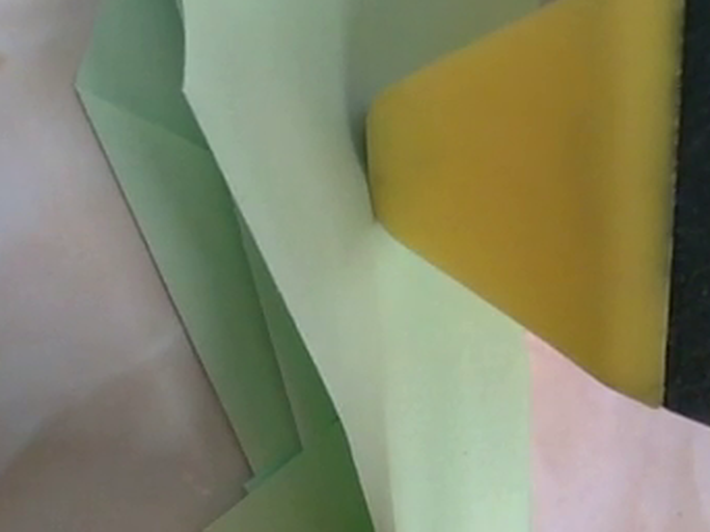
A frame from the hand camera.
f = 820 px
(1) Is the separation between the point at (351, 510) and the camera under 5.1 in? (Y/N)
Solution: Y
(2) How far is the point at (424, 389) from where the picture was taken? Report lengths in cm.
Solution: Around 9.7 cm.
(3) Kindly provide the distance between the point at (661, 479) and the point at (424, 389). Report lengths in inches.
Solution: It's about 2.4 in.
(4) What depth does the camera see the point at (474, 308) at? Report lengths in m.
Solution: The point at (474, 308) sits about 0.103 m away.
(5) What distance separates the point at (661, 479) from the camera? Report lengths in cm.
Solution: Depth: 13.3 cm.
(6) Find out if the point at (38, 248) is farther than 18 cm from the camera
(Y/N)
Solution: N
